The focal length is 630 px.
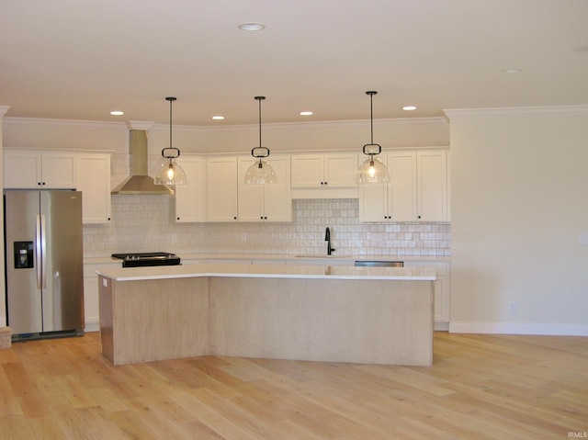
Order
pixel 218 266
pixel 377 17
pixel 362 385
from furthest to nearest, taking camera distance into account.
1. pixel 218 266
2. pixel 362 385
3. pixel 377 17

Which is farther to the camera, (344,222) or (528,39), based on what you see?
(344,222)

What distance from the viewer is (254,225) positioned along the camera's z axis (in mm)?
8633

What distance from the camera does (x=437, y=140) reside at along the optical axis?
805 centimetres

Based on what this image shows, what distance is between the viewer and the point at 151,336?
6.11 metres

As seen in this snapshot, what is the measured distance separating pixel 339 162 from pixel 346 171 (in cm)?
15

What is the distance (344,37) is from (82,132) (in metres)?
4.86

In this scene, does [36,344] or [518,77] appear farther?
[36,344]

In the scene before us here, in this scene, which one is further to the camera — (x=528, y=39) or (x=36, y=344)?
(x=36, y=344)

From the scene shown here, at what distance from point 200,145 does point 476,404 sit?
535 cm

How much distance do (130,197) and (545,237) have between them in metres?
5.22

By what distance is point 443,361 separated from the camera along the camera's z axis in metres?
6.02

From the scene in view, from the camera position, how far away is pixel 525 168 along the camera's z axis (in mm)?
7250

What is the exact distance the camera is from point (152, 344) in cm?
612

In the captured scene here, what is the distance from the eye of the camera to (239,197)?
27.5 feet

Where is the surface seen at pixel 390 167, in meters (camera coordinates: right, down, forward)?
(1.20, -0.66, 7.86)

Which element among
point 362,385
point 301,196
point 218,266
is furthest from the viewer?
point 301,196

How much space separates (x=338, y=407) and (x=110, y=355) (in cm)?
252

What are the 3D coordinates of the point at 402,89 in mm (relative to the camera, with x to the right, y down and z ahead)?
(1067, -1278, 6137)

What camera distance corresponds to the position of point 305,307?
20.2ft

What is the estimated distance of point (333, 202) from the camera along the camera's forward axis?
838 cm

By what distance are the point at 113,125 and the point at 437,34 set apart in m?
5.19

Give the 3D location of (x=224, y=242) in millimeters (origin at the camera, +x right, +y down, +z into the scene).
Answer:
(-970, 308, 8758)
